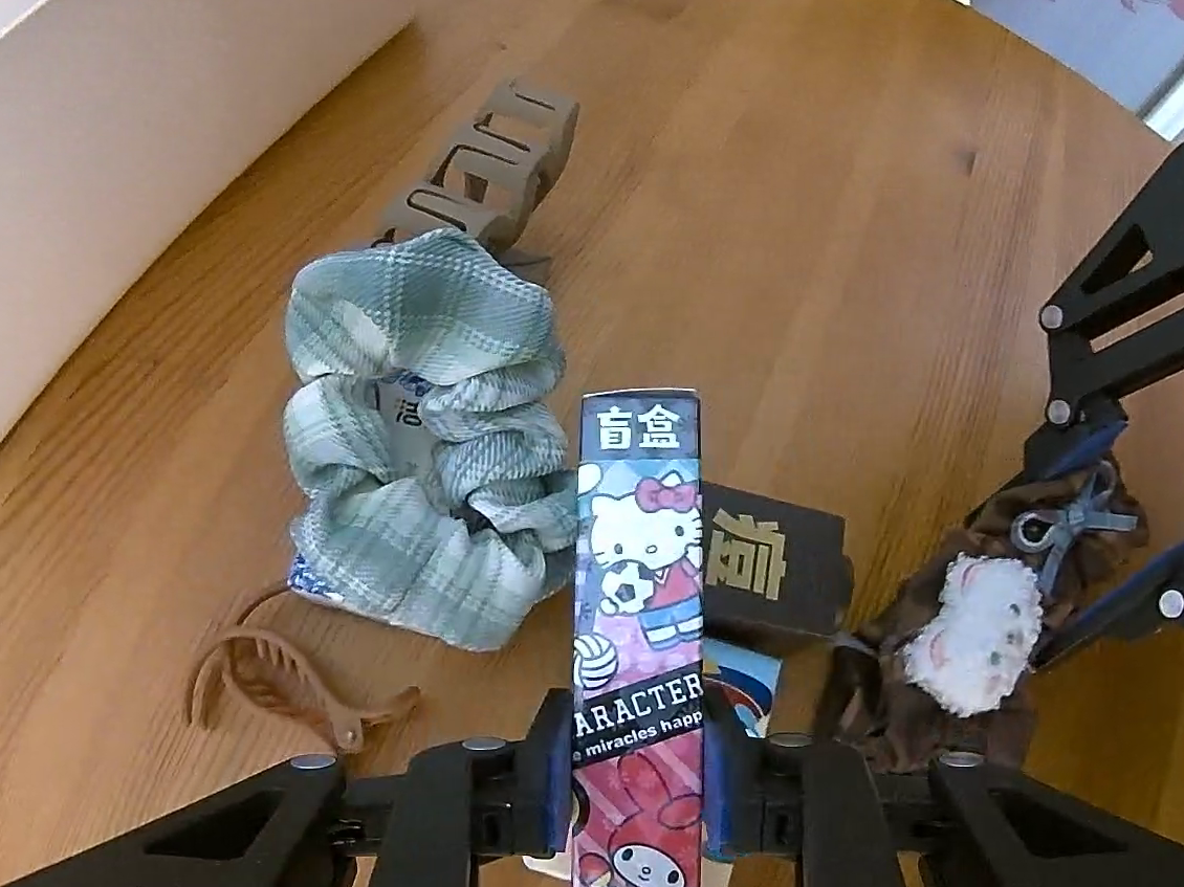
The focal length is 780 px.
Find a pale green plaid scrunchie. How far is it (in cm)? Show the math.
Location: (420, 451)
Endpoints: (412, 239), (444, 643)
Span in pixels = √((444 − 412)² + (643 − 239)²) = 405 px
Actual span ≈ 7.7 cm
Depth = focal length × actual span / span in pixels = 780 × 7.7 / 405 = 14.8 cm
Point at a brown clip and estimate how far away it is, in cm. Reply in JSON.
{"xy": [271, 683], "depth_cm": 17.3}
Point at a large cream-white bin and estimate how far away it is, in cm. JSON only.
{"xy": [63, 75], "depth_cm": 11.3}
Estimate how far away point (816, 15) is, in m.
0.301
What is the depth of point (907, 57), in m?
0.303
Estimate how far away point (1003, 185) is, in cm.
28.0
